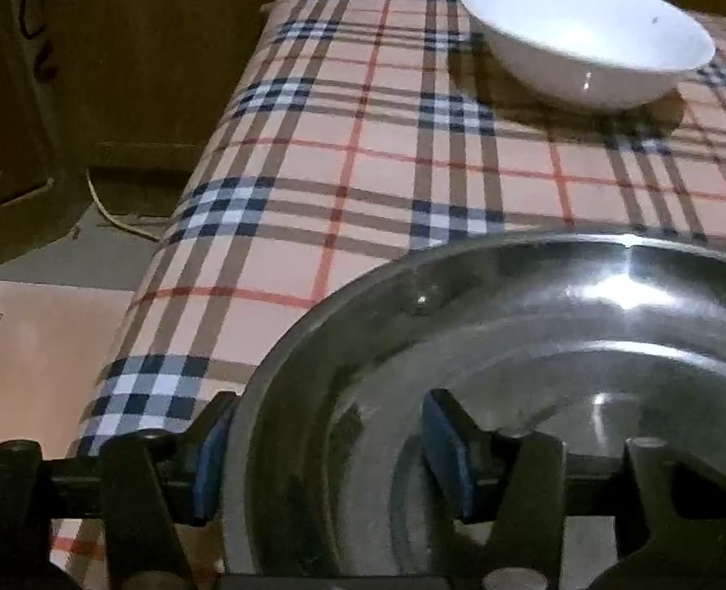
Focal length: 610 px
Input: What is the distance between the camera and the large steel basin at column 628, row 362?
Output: 18.8 centimetres
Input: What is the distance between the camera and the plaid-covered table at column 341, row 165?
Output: 27.8 centimetres
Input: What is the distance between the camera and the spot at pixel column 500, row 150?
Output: 29.6 centimetres
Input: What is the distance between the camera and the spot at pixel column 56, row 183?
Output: 88.7 centimetres
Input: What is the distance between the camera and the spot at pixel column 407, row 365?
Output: 18.5 centimetres
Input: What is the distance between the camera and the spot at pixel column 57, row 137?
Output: 85.6 centimetres
